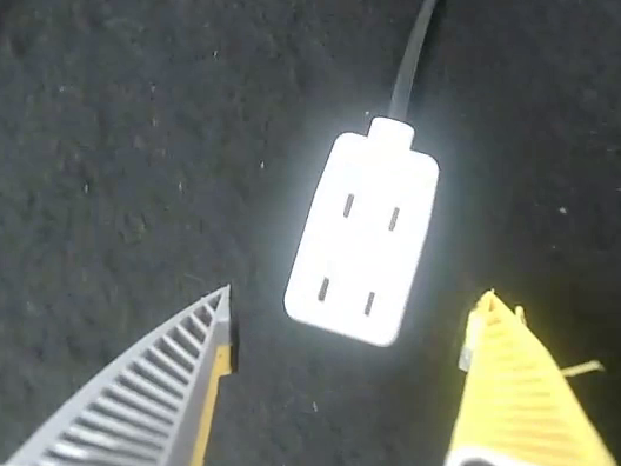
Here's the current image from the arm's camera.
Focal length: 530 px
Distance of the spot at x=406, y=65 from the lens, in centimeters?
The spot at x=406, y=65 sits about 15.7 centimeters away.

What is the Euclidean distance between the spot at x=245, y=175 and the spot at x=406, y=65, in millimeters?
Somewhere around 57 millimeters.

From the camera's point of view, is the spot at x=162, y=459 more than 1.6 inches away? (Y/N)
Y.

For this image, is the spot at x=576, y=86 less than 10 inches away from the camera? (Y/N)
Y.

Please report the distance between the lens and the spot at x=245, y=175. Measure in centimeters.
Somewhere near 16.1 centimeters.

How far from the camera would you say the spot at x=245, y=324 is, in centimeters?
Looks like 16.1 centimeters.

